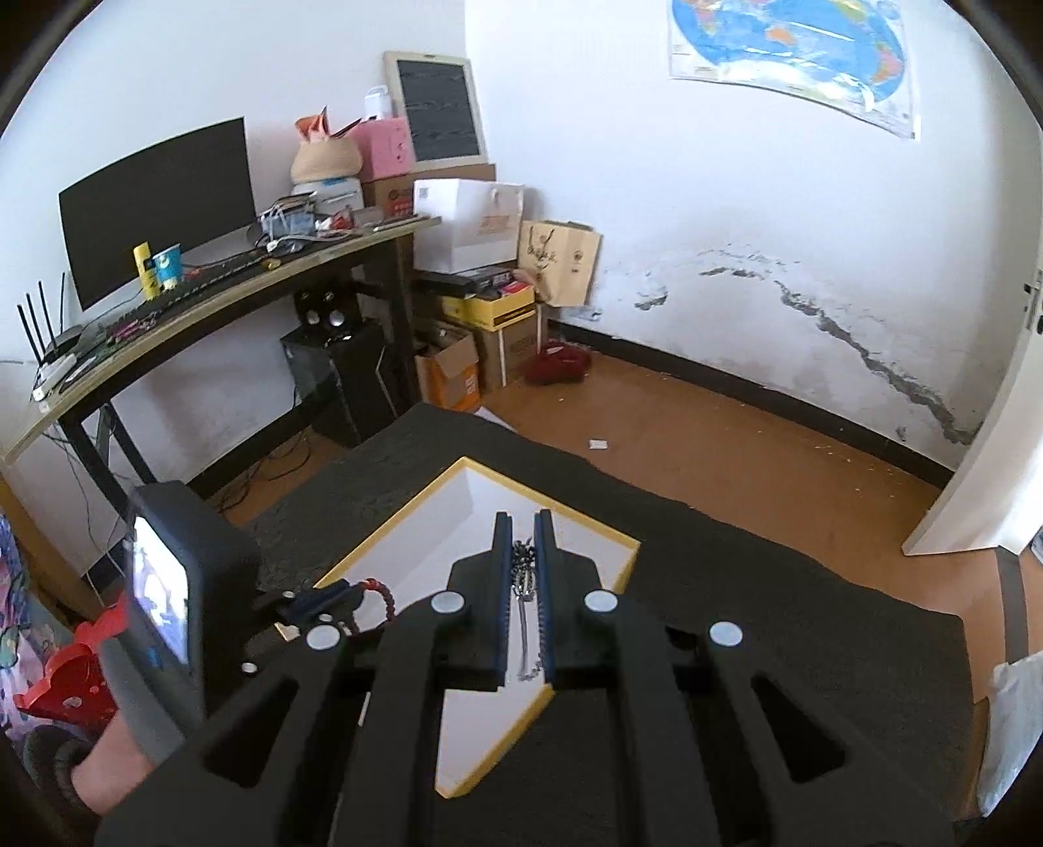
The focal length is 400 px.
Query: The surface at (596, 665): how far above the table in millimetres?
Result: Its height is 372 mm.
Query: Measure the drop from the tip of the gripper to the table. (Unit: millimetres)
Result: I'd estimate 340 mm.
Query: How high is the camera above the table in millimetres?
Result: The camera is at 450 mm.
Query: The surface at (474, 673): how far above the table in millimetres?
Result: Its height is 374 mm.
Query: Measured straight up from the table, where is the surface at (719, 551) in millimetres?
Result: Its height is 0 mm.
